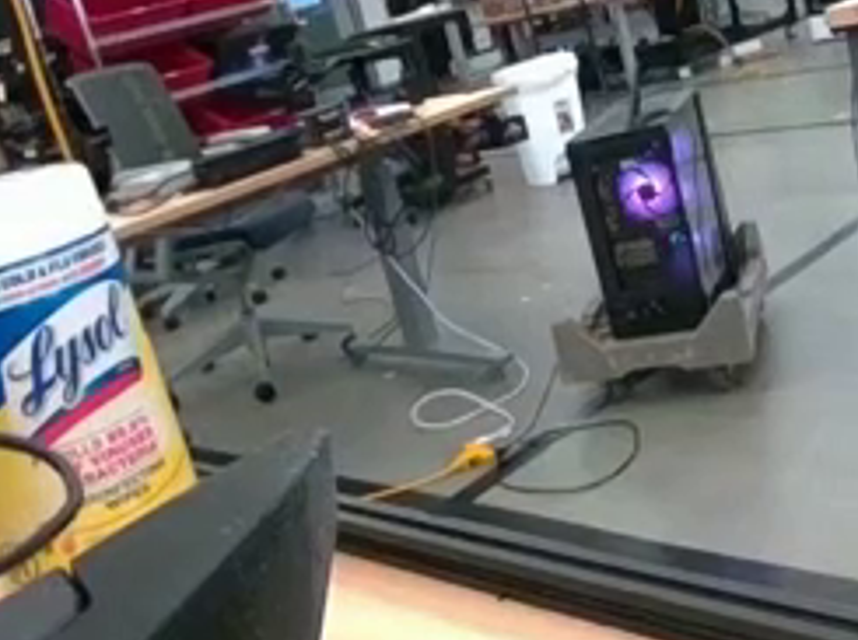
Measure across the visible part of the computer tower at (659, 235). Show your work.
Physical span ≈ 48.6 cm
Edges: (633, 123), (681, 331)
Span in the image = sqrt((681 - 633)^2 + (331 - 123)^2) = 213 px
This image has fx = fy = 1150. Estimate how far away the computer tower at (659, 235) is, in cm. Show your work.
Distance from the camera = focal length * physical span / span in the image = 1150 * 48.6 / 213 = 262.4 cm
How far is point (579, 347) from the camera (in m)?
2.70
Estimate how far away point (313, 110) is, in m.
3.00
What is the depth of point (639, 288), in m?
2.60
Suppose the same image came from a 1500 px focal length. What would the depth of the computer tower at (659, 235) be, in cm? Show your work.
Distance from the camera = focal length * physical span / span in the image = 1500 * 48.6 / 213 = 342.3 cm
